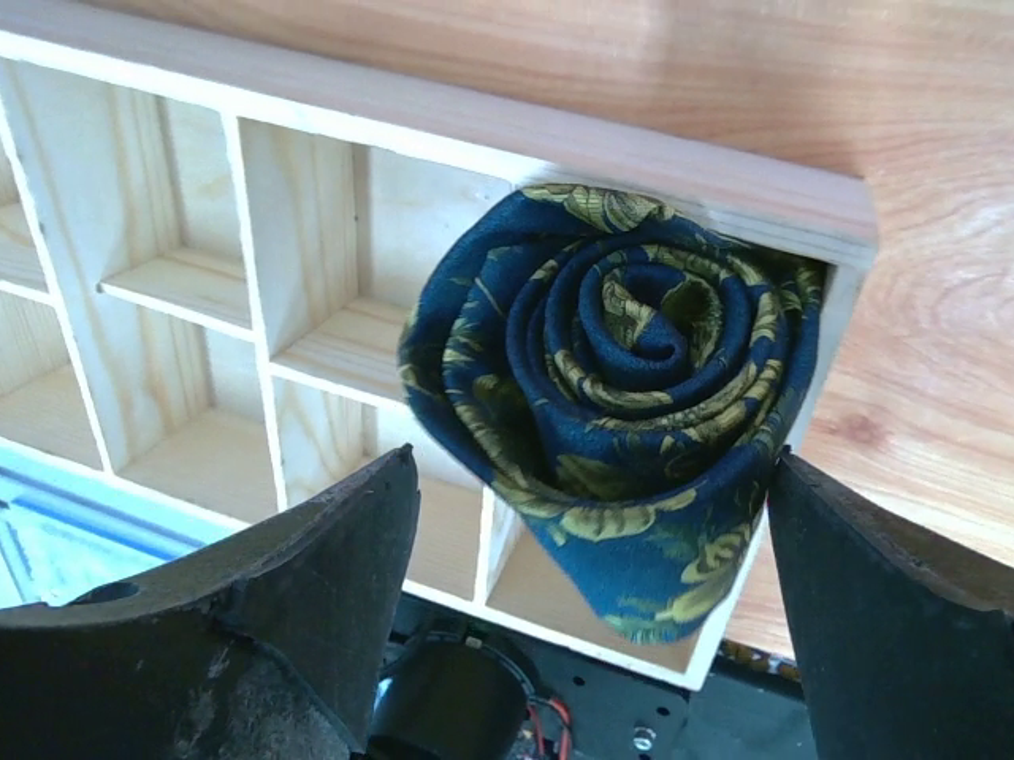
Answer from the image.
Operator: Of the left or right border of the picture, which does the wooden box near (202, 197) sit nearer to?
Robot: Left
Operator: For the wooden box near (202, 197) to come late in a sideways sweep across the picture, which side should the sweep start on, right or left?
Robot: Right
